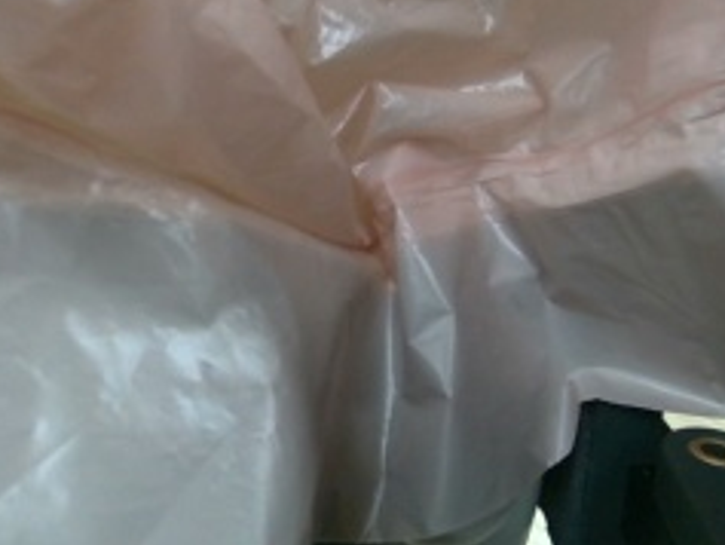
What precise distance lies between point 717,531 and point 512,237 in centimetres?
3.5

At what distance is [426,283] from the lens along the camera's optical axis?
75 mm

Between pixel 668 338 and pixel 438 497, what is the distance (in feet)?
0.105

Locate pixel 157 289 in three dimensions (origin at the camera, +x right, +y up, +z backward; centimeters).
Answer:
(-1.9, -0.2, -6.1)

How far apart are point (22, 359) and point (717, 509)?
0.065 meters

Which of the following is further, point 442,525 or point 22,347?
point 442,525

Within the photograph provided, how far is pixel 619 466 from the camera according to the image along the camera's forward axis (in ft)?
0.252

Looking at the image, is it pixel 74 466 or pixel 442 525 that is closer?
pixel 74 466

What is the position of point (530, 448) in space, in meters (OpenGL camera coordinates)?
(0.020, -0.021, -0.076)

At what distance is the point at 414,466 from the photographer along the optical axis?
76 mm

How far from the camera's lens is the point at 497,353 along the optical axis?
0.075 metres

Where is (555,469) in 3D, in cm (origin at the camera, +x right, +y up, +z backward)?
(2.4, -2.4, -8.0)

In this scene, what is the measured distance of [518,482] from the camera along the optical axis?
0.253 feet

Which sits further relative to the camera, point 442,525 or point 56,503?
point 442,525

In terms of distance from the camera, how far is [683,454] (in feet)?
0.228

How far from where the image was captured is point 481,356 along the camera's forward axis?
0.075 metres

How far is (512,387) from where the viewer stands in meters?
0.076

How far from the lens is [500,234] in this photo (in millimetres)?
74

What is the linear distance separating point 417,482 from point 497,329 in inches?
0.79
